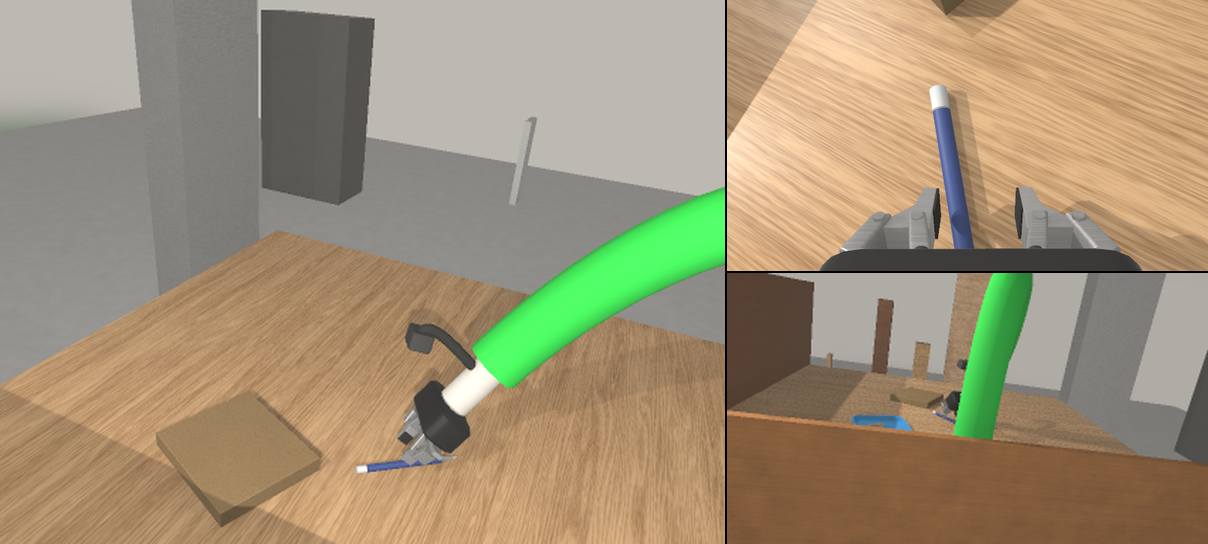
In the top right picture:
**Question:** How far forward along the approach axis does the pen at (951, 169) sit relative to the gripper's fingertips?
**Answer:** 0.017 m

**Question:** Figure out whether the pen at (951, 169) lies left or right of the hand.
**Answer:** left

